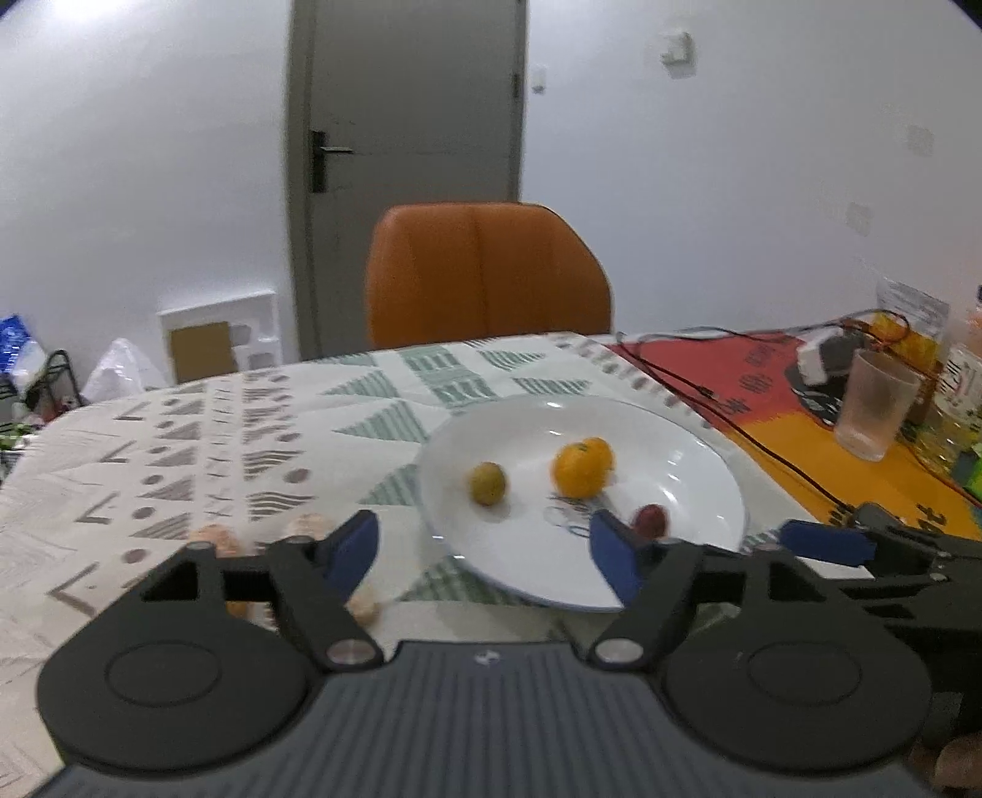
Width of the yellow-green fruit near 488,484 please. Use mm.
My estimate is 25 mm.
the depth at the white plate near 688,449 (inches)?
Approximately 12.1 in.
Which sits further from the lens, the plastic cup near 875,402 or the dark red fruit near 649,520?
The plastic cup lies farther out.
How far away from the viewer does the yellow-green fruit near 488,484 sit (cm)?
Close to 28.2 cm.
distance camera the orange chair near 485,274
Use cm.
80.1 cm.
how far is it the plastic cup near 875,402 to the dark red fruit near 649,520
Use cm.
It's about 31.3 cm.
